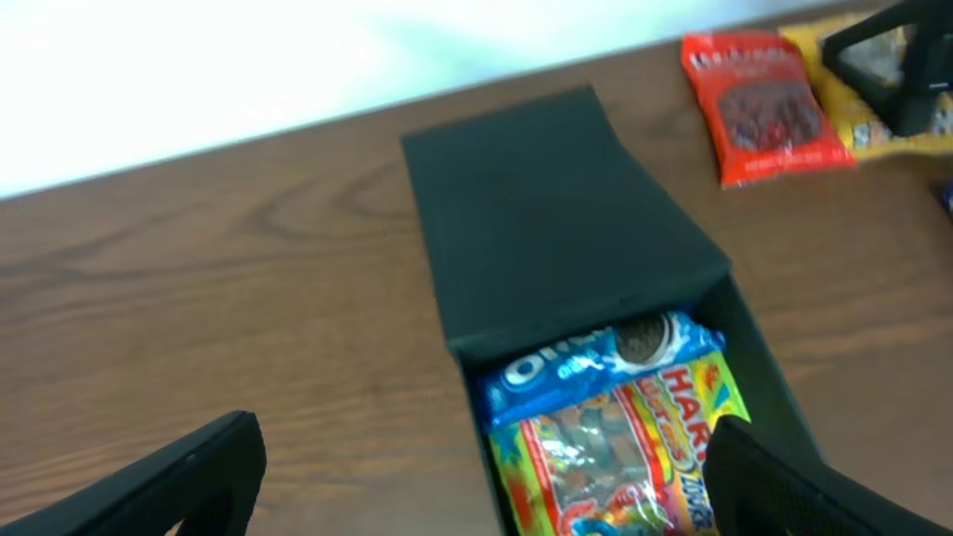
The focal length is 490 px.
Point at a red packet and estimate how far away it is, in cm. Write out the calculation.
Location: (772, 131)
Endpoints: (707, 120), (809, 87)
Apparent size = √((809 - 707)² + (120 - 87)²) = 107 px
Actual size ≈ 9.3 cm
Distance = focal length × actual size / apparent size = 490 × 9.3 / 107 = 42.6 cm
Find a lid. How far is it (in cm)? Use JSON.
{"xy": [568, 247], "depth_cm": 37.0}
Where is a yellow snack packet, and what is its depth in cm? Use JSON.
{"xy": [842, 101], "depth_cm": 43.3}
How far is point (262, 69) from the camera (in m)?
0.455
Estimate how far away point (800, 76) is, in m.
0.441
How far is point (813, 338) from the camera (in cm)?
38.2
